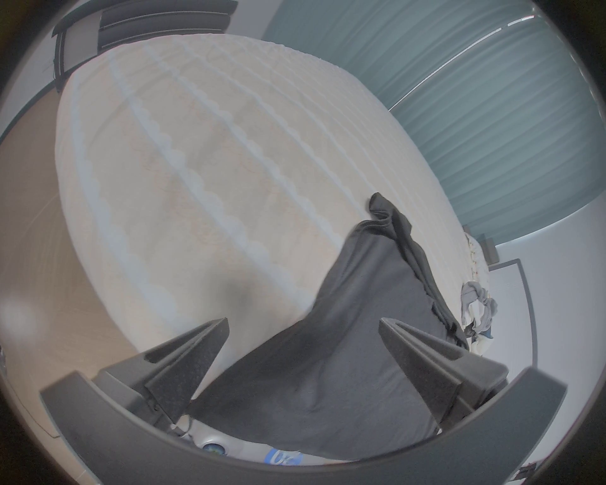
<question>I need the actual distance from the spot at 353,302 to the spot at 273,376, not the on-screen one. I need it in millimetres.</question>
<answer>100 mm.</answer>
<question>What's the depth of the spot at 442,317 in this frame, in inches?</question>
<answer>10.9 in.</answer>
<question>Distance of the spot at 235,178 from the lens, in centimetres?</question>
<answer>14.1 cm.</answer>
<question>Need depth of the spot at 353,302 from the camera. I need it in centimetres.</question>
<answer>15.6 cm.</answer>
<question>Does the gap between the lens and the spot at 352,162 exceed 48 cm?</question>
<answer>Nope.</answer>
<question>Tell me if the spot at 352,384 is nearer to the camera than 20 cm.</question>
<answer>Yep.</answer>
